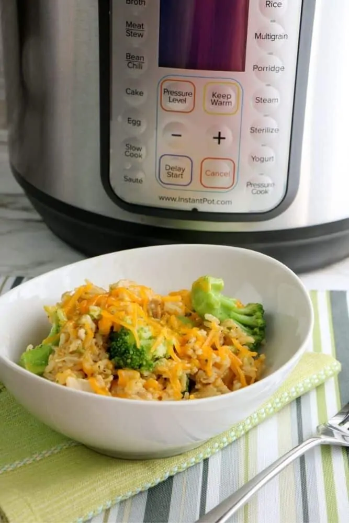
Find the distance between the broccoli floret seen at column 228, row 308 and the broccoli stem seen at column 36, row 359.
4.9 inches
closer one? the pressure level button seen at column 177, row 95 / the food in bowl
the food in bowl
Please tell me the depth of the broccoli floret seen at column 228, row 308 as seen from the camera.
25.3 inches
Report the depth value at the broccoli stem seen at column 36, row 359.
23.6 inches
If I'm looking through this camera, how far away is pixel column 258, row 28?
26.2 inches
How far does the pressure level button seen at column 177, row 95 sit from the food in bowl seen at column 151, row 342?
7.2 inches
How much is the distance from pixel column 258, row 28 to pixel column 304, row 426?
10.0 inches
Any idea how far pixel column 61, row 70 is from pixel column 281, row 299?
8.7 inches
